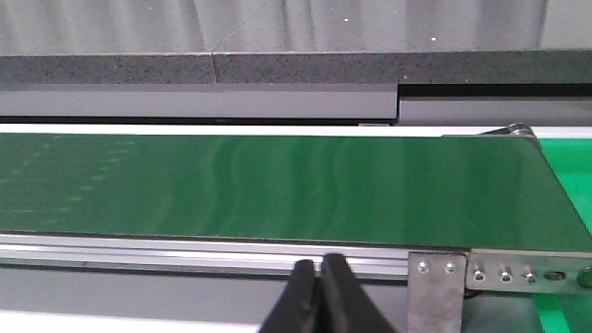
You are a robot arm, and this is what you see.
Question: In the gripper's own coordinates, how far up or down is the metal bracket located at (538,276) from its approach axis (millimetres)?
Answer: Down 84 mm

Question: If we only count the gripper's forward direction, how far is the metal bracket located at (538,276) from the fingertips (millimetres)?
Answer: 131 mm

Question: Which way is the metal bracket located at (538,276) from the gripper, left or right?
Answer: Right

